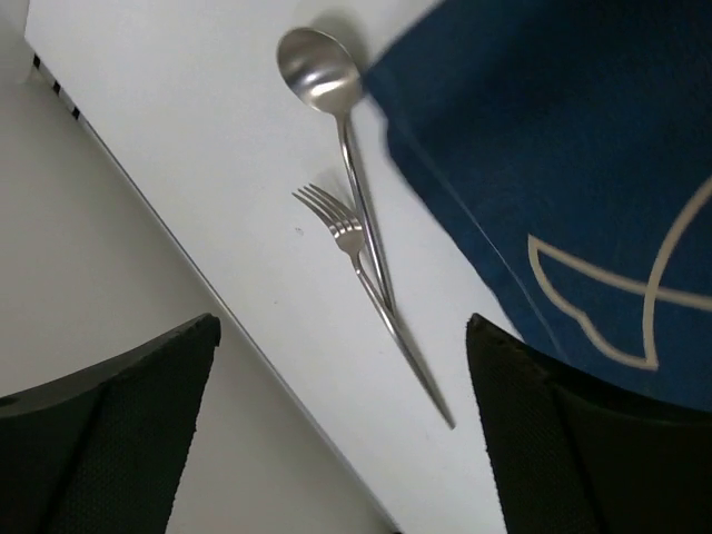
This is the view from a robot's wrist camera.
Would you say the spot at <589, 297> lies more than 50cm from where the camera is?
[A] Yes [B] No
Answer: [B] No
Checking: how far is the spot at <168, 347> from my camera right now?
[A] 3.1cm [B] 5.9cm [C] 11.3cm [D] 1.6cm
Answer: [C] 11.3cm
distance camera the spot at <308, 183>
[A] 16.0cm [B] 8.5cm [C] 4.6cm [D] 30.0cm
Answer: [D] 30.0cm
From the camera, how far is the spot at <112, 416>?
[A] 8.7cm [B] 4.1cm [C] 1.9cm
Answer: [A] 8.7cm
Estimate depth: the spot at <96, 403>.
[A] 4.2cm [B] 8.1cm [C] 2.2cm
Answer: [B] 8.1cm
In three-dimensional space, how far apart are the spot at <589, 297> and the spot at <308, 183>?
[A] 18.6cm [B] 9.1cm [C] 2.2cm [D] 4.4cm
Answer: [A] 18.6cm
